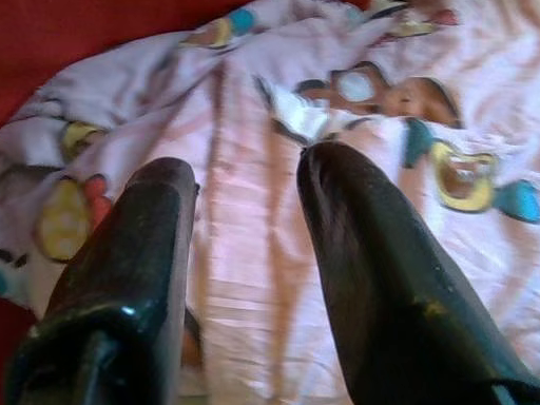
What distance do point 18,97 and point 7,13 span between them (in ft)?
0.328

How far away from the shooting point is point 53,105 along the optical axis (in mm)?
375

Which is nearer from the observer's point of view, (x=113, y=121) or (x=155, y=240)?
(x=155, y=240)

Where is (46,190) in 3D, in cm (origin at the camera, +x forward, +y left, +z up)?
(36.3, 20.0, 1.1)

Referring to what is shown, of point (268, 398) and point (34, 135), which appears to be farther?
point (34, 135)

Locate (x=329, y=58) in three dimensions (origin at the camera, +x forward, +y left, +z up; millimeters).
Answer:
(512, -71, 174)

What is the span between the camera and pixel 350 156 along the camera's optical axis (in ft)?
0.281

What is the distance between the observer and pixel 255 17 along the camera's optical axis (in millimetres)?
493

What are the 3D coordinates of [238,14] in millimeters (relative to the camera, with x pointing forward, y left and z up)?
(478, 37, 215)

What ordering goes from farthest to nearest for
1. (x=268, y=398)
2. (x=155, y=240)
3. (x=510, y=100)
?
(x=510, y=100)
(x=268, y=398)
(x=155, y=240)

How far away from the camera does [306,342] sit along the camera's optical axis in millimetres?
292

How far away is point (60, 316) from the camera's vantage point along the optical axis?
60 mm

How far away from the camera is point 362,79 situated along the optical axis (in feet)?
1.649

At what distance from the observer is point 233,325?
292 mm

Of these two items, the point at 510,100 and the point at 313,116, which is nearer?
the point at 313,116

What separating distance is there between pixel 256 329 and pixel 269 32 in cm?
35.1

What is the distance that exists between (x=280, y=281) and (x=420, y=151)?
0.575 feet

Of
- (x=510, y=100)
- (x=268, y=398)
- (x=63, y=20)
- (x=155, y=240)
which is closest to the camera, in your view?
(x=155, y=240)

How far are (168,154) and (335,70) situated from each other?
0.266m

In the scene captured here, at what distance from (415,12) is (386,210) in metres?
0.626

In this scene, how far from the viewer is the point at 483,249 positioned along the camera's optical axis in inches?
13.57

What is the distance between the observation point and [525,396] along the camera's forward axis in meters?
0.066

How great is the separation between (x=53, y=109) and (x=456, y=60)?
17.49 inches
